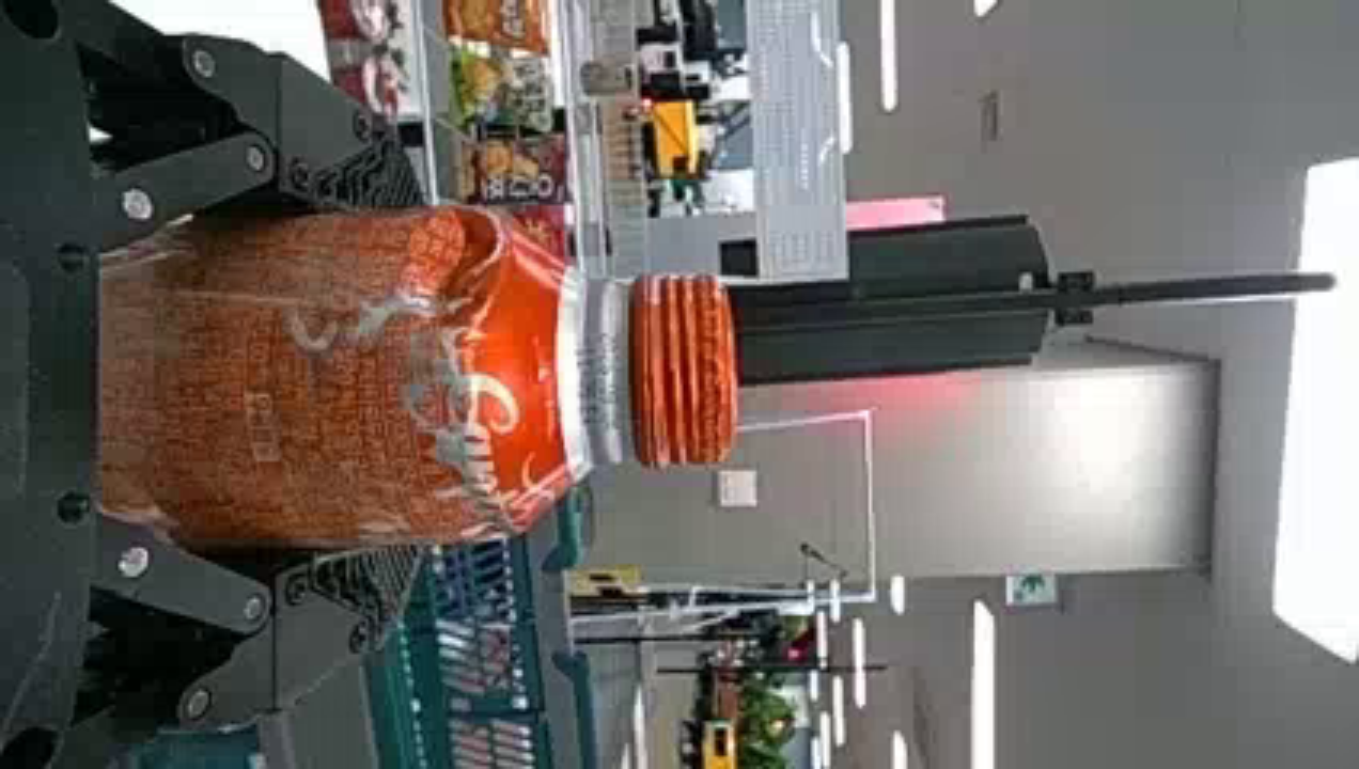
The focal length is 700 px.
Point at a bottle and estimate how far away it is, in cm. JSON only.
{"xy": [376, 376], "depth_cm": 12.1}
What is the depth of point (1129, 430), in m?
2.252
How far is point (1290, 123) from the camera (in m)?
1.942
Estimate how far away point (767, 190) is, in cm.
151.8
